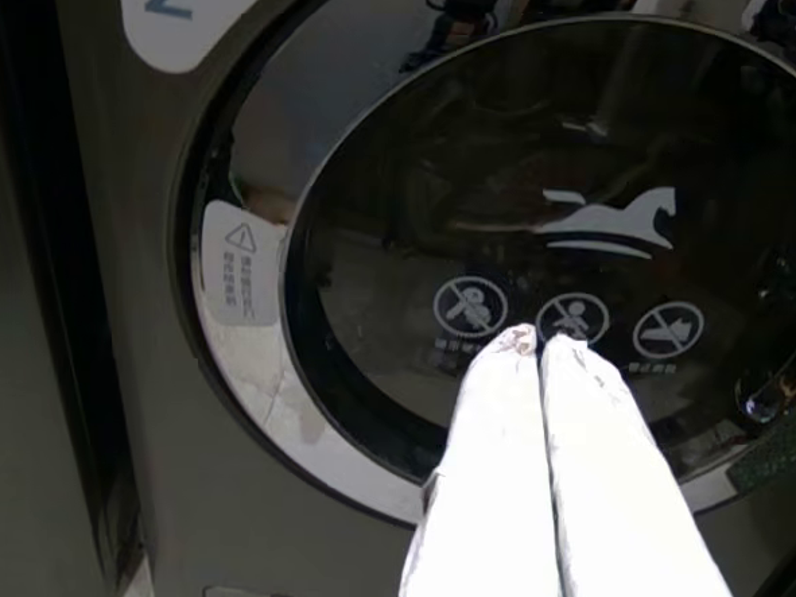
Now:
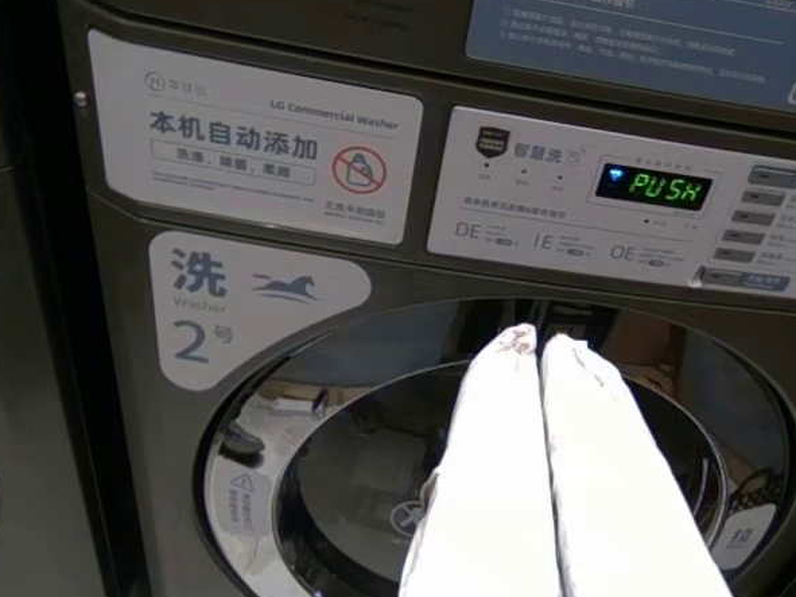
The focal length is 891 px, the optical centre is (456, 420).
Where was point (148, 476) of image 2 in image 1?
[115, 239]
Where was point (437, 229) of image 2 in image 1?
out of view
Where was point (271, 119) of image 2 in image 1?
out of view
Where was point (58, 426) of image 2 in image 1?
out of view
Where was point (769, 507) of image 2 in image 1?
out of view
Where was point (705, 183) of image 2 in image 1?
out of view
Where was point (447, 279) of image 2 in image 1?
out of view
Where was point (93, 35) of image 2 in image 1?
out of view
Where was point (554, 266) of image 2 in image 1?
out of view
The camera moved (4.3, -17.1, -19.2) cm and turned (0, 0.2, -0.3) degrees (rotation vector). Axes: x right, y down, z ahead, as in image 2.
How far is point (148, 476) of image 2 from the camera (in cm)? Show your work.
In image 1: (115, 239)
Lens distortion: small
Without the rotation = (115, 239) rotated by (0, -0.2, 0.3) degrees = (112, 237)
Parallax in y = 237 - 476 = -239 px
Pixels from centre = 237 - 420 = -183 px
Depth = (focal length * move down - pixels from centre * move ahead) / parallax = (891 * (-17.1) - (-183) * (-19.2)) / (-239) = (-15236.1 - 3513.6) / (-239) = -18749.7 / (-239) = 78.5 cm
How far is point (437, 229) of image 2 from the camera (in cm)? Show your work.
In image 1: out of view, so can't triangulate
Estimated depth ~ 56.3 cm
